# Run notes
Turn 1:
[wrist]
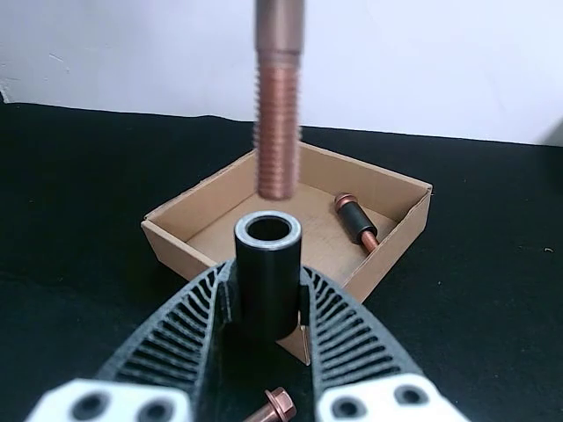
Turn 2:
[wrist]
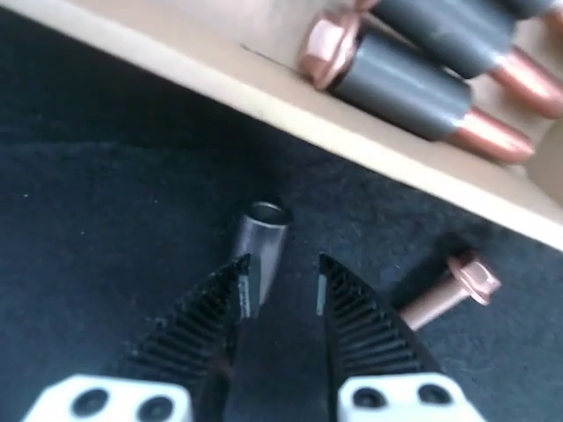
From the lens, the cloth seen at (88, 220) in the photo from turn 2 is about 15cm away.
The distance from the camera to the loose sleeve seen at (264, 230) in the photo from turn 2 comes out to 13cm.
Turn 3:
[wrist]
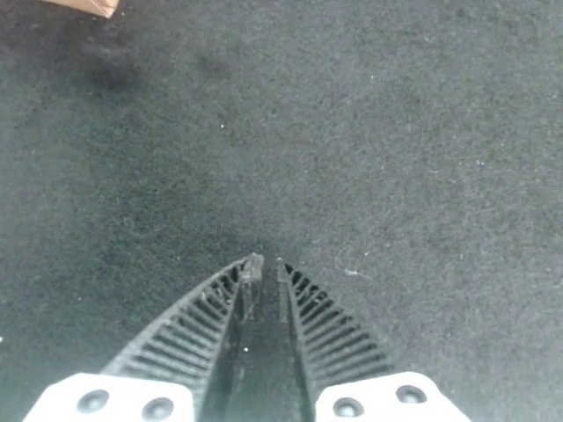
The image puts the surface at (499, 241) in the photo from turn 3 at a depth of 14cm.
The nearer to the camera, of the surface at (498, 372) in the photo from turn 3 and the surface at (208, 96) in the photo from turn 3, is the surface at (498, 372) in the photo from turn 3.
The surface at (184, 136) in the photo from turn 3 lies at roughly 15cm from the camera.
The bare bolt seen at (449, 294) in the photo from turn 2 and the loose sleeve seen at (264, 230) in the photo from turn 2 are 7cm apart.
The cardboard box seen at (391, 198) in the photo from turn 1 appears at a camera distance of 37cm.
